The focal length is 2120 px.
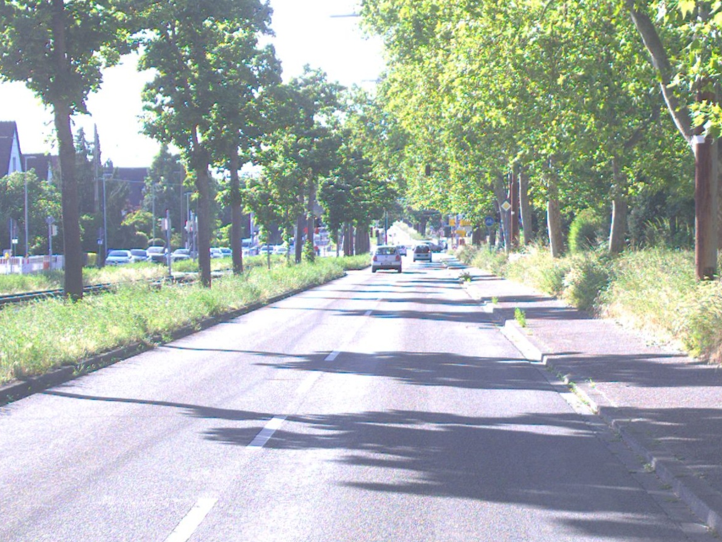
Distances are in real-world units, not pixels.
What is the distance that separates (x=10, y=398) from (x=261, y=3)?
33815 millimetres

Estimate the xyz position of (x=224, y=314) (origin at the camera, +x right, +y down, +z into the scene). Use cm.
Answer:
(-250, 78, 3892)

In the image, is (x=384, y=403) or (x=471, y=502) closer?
(x=471, y=502)

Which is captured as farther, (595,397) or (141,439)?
(595,397)

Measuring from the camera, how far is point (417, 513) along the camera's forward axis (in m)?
11.6

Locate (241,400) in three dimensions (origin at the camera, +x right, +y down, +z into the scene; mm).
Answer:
(-1104, 1184, 19655)

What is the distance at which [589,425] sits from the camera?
17.0 m

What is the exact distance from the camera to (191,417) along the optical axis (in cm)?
1808

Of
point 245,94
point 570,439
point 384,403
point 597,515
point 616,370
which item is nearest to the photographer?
point 597,515

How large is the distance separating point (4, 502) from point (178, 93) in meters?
40.0

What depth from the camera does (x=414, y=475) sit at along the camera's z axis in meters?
13.5

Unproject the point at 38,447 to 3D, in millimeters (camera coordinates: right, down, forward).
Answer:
(-2340, 1273, 15460)

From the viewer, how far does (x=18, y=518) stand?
1166 cm

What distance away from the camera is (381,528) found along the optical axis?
1106 centimetres

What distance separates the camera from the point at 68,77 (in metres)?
33.2

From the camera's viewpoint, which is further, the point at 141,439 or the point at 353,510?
the point at 141,439

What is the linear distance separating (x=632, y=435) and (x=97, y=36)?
19716mm

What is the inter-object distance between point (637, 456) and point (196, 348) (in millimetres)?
15222

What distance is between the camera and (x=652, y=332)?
30356mm

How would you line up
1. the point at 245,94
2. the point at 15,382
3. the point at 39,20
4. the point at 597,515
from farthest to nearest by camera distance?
the point at 245,94 → the point at 39,20 → the point at 15,382 → the point at 597,515

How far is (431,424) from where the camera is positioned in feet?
56.1

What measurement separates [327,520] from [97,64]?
915 inches

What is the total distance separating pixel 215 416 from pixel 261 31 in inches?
1450
